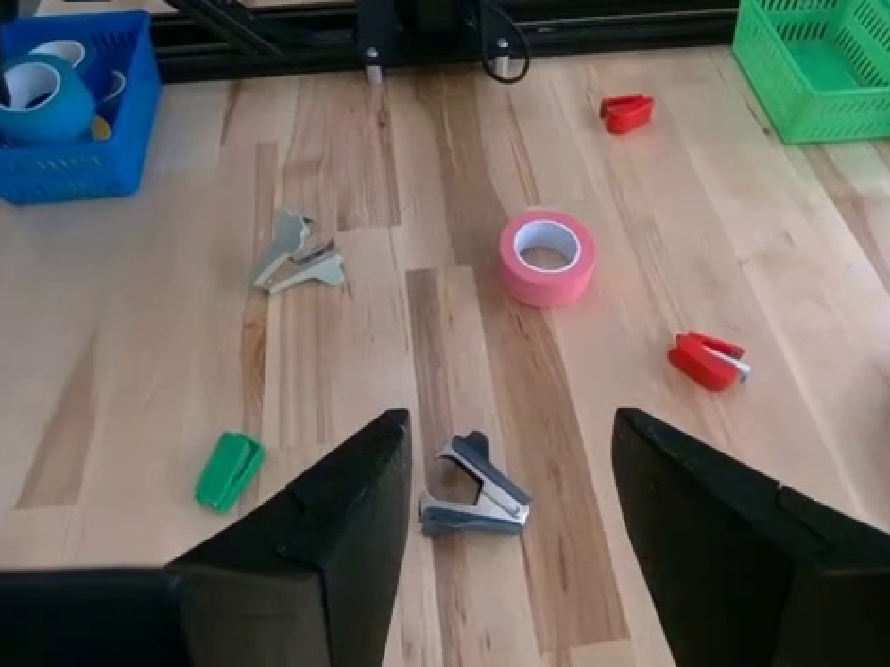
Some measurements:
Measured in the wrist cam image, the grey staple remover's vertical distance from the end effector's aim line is 5.4 in down.
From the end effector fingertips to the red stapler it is 10.9 in.
